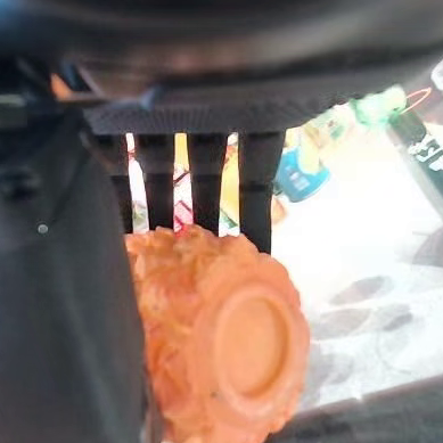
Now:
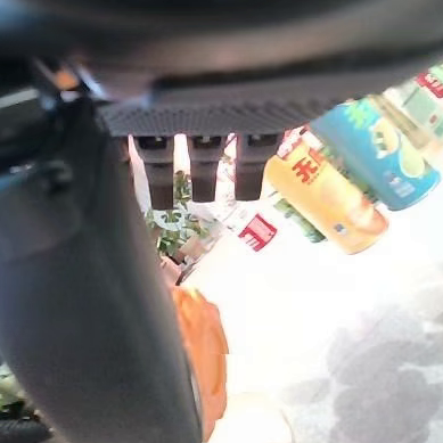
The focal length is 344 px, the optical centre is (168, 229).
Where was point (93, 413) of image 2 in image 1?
on the gripper
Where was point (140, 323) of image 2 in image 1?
on the gripper
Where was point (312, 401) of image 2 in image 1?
hidden
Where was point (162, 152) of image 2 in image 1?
on the gripper
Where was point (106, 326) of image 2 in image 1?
on the gripper
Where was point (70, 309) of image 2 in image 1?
on the gripper
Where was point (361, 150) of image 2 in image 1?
hidden
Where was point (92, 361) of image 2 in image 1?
on the gripper
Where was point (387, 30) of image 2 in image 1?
on the gripper
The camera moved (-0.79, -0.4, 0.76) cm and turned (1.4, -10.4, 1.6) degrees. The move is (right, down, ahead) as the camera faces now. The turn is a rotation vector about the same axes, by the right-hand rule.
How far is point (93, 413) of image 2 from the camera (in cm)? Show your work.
Match in image 1: it moves with the camera, so can't triangulate
Estimated depth ≈ 8.0 cm
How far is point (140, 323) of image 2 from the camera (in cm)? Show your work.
Match in image 1: it moves with the camera, so can't triangulate
Estimated depth ≈ 7.0 cm
